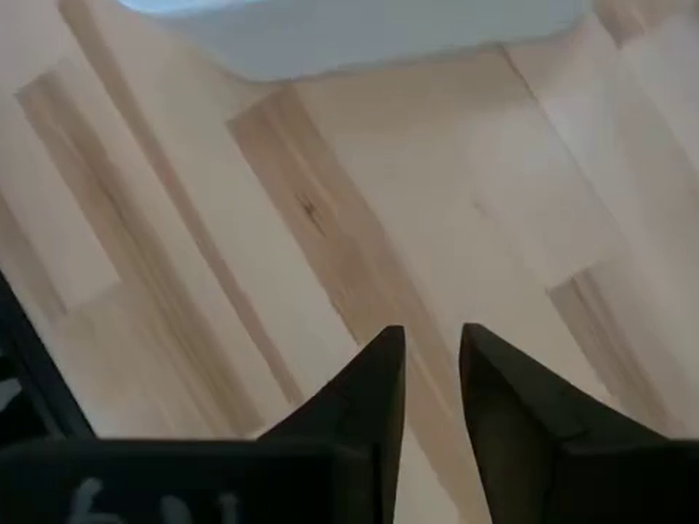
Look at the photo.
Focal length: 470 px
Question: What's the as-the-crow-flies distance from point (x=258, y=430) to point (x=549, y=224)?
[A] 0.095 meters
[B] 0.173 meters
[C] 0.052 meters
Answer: [B] 0.173 meters

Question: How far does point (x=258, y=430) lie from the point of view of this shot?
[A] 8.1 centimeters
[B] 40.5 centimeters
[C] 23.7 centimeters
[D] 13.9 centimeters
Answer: [C] 23.7 centimeters

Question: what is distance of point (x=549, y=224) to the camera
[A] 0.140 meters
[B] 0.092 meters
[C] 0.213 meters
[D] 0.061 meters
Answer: [C] 0.213 meters

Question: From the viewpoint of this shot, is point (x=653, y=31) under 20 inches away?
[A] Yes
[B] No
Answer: [A] Yes

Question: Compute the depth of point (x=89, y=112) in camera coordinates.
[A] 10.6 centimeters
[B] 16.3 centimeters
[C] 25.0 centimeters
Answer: [C] 25.0 centimeters

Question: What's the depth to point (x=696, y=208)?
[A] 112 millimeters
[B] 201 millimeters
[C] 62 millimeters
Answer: [B] 201 millimeters

